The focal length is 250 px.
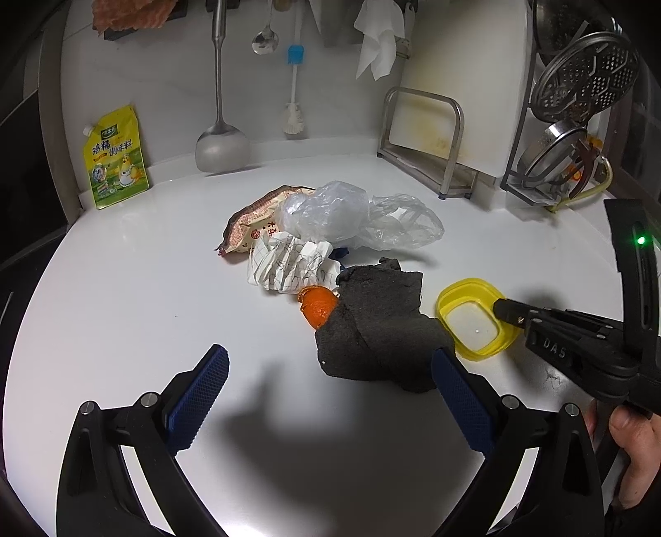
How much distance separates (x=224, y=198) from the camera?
1.095 feet

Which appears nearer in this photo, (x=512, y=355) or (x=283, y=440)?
(x=283, y=440)

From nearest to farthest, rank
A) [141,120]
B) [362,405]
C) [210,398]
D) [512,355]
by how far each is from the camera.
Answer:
[210,398] < [362,405] < [512,355] < [141,120]

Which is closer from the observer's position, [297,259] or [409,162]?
[297,259]

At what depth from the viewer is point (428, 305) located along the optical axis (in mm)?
211

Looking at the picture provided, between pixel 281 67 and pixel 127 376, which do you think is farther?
pixel 281 67

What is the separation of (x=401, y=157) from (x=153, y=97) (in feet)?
1.615

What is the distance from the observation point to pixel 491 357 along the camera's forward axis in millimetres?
172

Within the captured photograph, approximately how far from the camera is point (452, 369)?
89 mm

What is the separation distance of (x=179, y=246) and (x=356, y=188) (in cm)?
20.6

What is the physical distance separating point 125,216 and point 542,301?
597 millimetres

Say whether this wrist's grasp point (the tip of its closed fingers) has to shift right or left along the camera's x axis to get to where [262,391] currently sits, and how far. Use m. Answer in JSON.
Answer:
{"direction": "left", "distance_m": 0.044}

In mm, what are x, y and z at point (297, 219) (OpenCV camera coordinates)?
(-24, -41, 179)

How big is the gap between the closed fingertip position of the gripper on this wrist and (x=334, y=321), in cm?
2.0

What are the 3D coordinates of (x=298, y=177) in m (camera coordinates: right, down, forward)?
(-0.054, -0.164, 0.394)

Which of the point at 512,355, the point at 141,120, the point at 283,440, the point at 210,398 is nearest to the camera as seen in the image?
the point at 210,398

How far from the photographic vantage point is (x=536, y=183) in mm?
351

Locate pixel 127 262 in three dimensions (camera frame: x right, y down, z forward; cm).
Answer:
(-23.6, -1.7, 22.4)

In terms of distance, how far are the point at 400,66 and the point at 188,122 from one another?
43.1cm

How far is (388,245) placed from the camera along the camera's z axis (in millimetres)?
206

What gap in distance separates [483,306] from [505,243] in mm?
165

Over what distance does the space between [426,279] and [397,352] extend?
0.115m

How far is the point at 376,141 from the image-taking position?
1.649ft

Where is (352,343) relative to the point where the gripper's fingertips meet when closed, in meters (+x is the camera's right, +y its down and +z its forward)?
(0.013, 0.005, 0.015)

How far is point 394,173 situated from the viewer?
0.447 meters

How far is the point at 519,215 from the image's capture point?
0.386 meters

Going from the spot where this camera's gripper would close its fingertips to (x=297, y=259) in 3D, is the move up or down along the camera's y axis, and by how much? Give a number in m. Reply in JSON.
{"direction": "up", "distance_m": 0.048}
